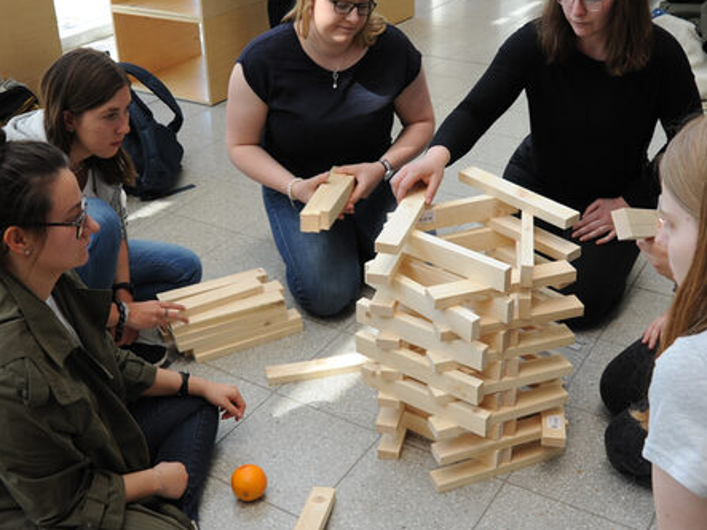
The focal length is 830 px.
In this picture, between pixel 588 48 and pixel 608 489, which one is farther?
pixel 588 48

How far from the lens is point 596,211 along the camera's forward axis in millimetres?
2829

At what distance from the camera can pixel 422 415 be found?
2336 millimetres

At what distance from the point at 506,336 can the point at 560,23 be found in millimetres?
1067

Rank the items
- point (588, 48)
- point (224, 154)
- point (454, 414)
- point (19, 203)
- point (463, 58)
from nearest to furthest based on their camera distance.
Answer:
1. point (19, 203)
2. point (454, 414)
3. point (588, 48)
4. point (224, 154)
5. point (463, 58)

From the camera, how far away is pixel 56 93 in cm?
237

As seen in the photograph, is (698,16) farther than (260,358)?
Yes

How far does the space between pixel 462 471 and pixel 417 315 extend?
44 cm

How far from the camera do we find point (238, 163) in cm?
294

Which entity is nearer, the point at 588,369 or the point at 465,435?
the point at 465,435

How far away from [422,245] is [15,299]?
1.00m

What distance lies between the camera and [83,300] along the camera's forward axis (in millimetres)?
1913

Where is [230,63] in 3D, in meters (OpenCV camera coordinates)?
(-0.76, -1.25, 5.06)

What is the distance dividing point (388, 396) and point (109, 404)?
0.78 metres

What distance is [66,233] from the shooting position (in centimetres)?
168

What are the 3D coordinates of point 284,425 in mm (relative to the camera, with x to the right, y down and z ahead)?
(-202, 472, 2467)

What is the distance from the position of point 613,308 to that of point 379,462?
3.71ft

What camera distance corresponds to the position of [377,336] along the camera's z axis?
7.41ft

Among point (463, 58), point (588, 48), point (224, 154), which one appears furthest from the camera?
point (463, 58)

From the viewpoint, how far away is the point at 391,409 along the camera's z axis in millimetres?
2318

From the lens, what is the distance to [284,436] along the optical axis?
2423mm

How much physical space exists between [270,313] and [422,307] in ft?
2.85

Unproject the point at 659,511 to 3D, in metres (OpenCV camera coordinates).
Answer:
(0.44, 0.36, 1.22)
